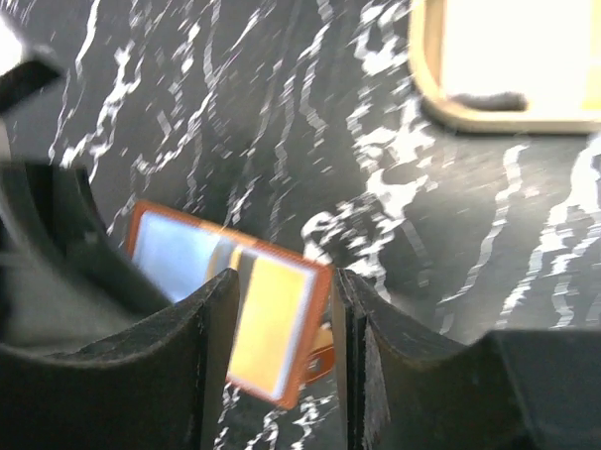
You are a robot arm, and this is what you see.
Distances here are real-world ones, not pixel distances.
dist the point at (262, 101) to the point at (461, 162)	5 in.
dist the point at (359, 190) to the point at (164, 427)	8 in.
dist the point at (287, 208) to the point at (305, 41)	4 in.
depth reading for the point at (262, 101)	10 in.
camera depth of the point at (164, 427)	3 in.
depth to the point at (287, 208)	10 in.
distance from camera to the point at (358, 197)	10 in.
